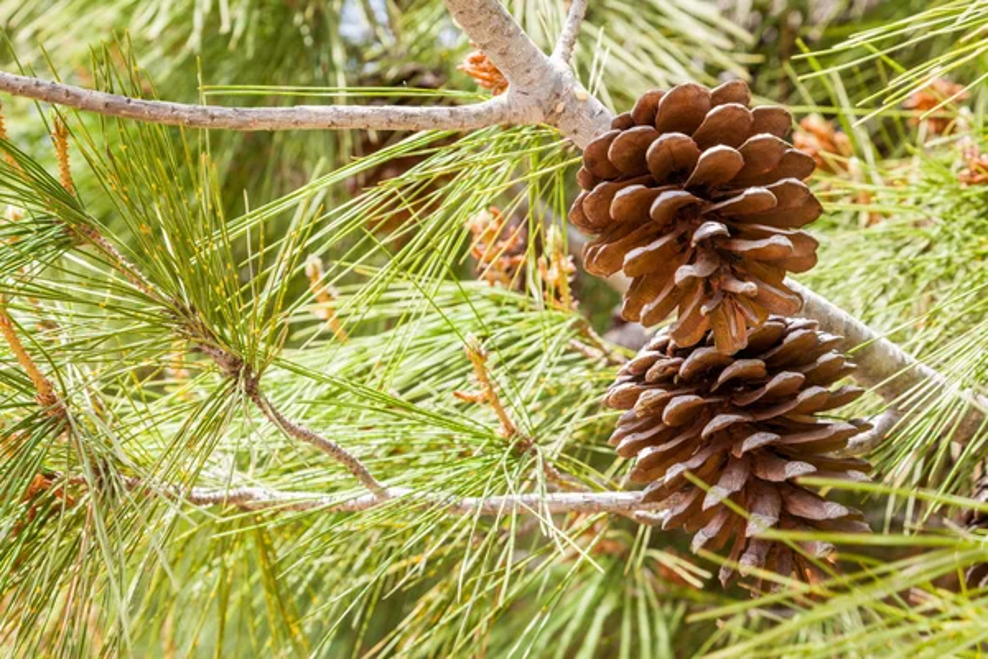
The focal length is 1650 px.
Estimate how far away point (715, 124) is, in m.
0.459
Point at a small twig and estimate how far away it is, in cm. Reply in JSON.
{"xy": [412, 498], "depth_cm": 52.0}
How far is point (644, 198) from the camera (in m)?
0.461
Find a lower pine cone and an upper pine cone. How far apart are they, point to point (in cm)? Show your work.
Lower pine cone: at (743, 442), depth ~ 46.5 cm
Upper pine cone: at (699, 210), depth ~ 46.5 cm
Difference across the image ~ 6.7 cm
Depth difference = 46.5 - 46.5 = 0.0 cm
Straight-line distance = sqrt(difference across the image**2 + depth difference**2) = sqrt(6.7**2 + 0.0**2) = 6.7 cm
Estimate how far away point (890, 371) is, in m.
0.501
